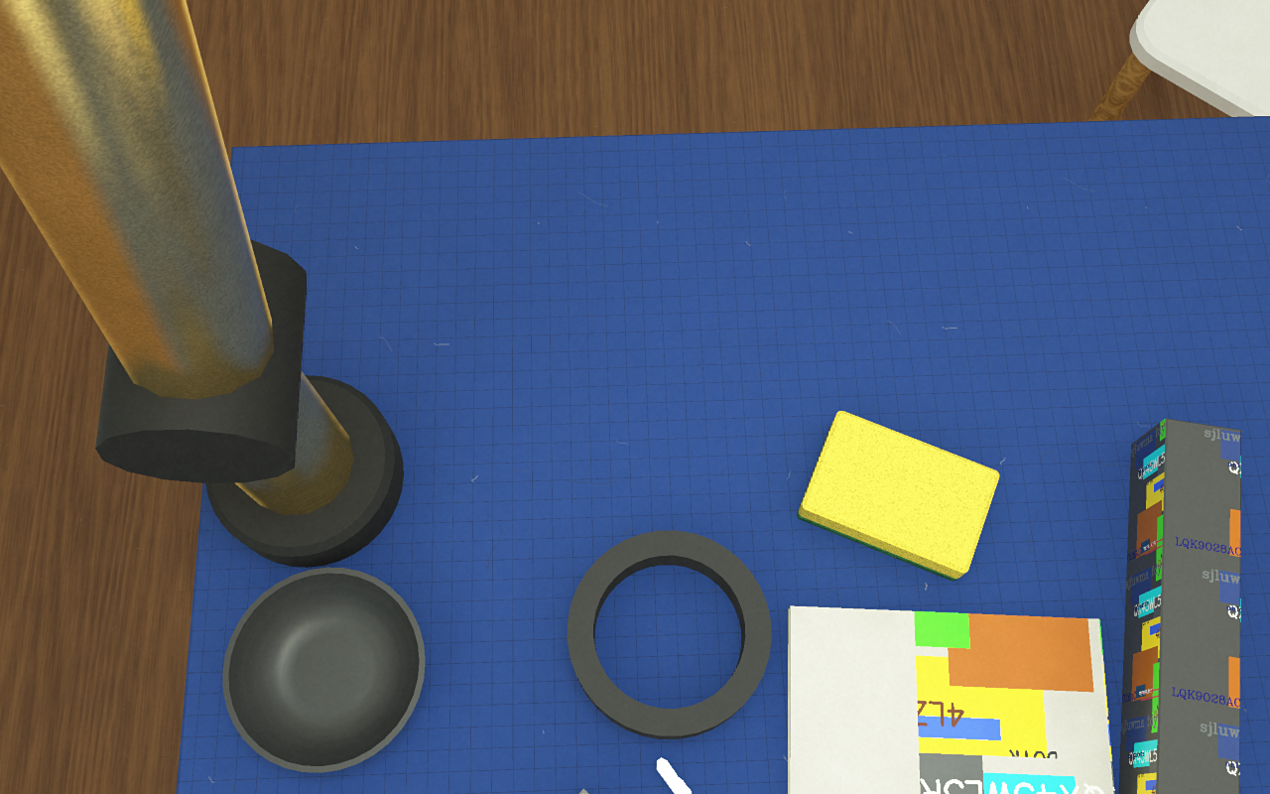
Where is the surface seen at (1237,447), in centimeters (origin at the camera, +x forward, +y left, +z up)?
(61.3, -30.5, -2.5)

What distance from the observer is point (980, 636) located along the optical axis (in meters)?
0.618

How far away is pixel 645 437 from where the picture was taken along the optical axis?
664 mm

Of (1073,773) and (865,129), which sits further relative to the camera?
(865,129)

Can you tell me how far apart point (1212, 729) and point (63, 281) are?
1577 millimetres

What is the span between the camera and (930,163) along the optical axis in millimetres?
721

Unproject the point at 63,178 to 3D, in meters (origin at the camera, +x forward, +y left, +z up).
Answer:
(0.296, 0.140, 0.053)

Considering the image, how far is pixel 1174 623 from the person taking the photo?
0.583 m

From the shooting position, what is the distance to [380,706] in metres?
0.610

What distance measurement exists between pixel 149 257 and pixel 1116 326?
21.07 inches

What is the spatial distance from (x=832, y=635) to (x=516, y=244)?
0.928ft

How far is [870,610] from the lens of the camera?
0.622 metres

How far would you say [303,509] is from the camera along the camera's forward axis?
0.604 metres

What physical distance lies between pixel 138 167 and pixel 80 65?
0.044 m

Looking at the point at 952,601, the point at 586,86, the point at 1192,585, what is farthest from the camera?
the point at 586,86

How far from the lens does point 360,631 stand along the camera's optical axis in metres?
0.624

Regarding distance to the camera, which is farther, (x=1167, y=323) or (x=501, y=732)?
(x=1167, y=323)

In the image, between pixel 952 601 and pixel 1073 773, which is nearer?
pixel 1073 773

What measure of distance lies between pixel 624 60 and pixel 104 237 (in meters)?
1.557

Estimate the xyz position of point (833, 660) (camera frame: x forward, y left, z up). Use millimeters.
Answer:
(613, -101, -133)

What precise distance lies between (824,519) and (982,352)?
141mm

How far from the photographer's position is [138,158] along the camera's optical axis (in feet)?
0.973

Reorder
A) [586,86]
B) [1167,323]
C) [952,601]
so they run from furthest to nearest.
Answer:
[586,86]
[1167,323]
[952,601]
